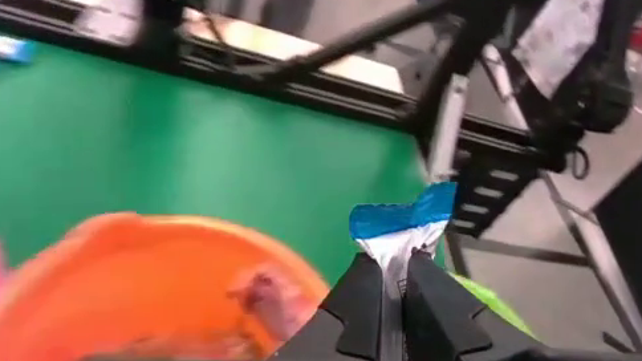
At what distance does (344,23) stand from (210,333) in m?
2.82

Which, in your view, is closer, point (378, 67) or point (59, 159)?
point (59, 159)

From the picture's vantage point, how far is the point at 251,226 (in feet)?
1.40

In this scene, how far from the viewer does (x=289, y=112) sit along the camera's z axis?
0.57 meters

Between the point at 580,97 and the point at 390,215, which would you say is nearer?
the point at 390,215

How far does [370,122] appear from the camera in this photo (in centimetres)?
60.8

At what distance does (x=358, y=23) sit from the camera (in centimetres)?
291.8

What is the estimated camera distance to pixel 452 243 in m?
0.49

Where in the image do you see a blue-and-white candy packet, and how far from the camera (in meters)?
(401, 224), 0.104 meters

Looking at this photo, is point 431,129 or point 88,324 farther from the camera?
point 431,129

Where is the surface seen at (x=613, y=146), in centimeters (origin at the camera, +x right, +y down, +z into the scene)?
(210.2, -24.6, 294.1)

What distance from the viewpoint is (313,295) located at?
0.24 meters

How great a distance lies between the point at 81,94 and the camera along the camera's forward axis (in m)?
0.47

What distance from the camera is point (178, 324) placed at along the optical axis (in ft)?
0.84

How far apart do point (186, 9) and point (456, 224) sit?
533mm

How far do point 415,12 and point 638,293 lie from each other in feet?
6.54

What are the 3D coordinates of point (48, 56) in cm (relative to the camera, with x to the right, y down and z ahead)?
(-29.7, -13.5, 49.6)

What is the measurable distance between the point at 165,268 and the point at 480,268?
1.65 meters
